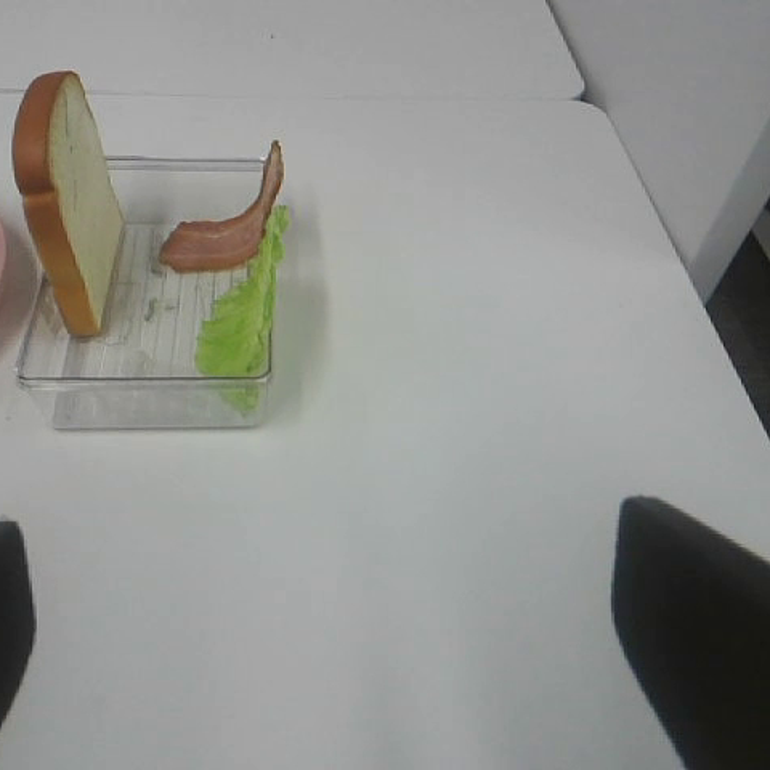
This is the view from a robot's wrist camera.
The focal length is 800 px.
On which side should I place a label so it sits over the bread near [74, 215], right or left?
Left
Which direction, left or right from the camera's perspective, does the bread near [74, 215] travel if someone pushes it directly toward the bacon strip near [223, 244]?
Right
If the gripper sweeps from the far left of the camera view to the far right, does it pass the bacon strip near [223, 244] after or before passing its current position?
Before
